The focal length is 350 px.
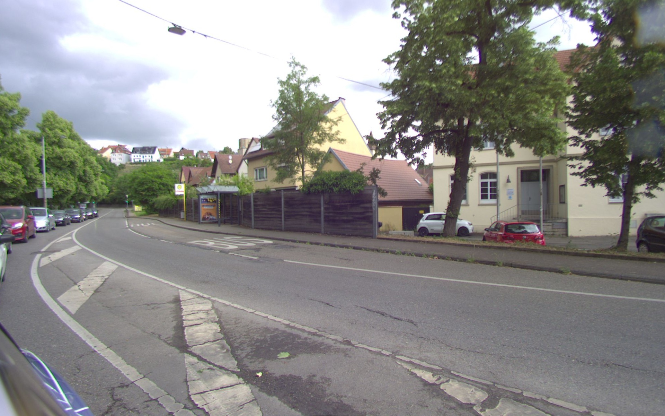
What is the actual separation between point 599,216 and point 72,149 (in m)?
63.9

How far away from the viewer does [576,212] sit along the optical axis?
19.8 m

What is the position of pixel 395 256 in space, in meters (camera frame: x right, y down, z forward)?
(1.97, 1.38, 9.99)

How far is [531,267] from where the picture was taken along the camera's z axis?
7.87 meters

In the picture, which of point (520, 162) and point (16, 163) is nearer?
point (520, 162)

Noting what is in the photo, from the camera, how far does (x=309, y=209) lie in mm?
16507

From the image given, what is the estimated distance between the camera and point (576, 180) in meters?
19.8

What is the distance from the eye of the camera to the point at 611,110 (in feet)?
29.0

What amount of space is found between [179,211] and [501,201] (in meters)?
31.2

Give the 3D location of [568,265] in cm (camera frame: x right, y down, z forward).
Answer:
(527, 124, 754)

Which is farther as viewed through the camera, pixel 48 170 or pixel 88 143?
pixel 88 143

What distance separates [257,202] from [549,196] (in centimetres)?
1888

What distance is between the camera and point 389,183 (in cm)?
3207

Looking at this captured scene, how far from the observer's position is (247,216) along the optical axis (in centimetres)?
2130

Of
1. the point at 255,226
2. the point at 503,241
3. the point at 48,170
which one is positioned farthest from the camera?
the point at 48,170

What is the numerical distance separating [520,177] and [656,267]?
17104mm

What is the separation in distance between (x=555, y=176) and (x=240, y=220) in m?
21.0

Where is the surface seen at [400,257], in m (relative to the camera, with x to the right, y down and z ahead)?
(2.06, 1.39, 9.70)

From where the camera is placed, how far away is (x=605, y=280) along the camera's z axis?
259 inches

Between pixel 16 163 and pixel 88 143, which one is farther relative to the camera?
pixel 88 143

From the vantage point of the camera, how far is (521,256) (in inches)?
348

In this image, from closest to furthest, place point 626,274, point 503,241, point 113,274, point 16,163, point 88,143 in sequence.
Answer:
point 626,274, point 113,274, point 503,241, point 16,163, point 88,143

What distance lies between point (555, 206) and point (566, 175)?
2809 millimetres
